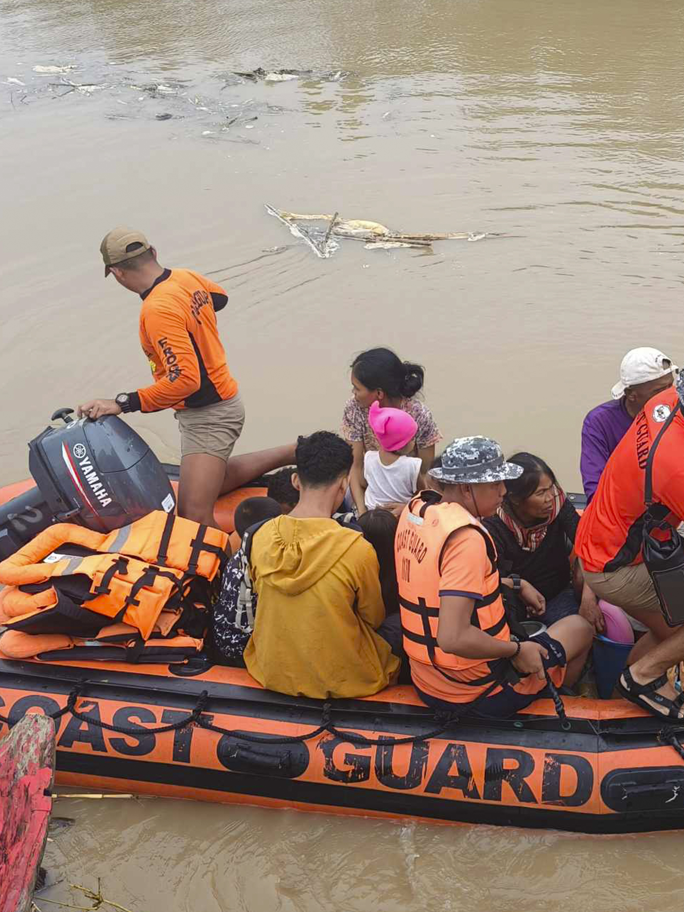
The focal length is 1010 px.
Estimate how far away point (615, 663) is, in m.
3.936
